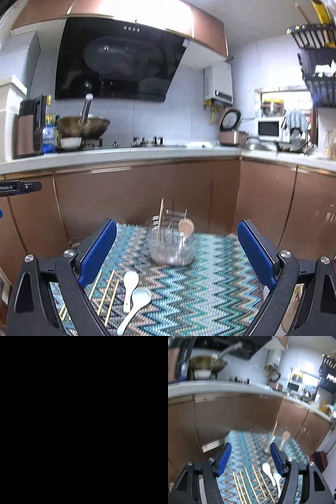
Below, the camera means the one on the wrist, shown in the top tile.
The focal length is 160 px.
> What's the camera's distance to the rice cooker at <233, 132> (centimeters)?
about 146.0 cm
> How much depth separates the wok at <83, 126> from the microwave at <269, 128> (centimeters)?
about 63.5 cm
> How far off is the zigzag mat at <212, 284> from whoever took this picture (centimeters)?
about 33.8 cm
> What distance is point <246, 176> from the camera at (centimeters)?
about 107.7 cm
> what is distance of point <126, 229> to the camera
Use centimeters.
about 64.7 cm
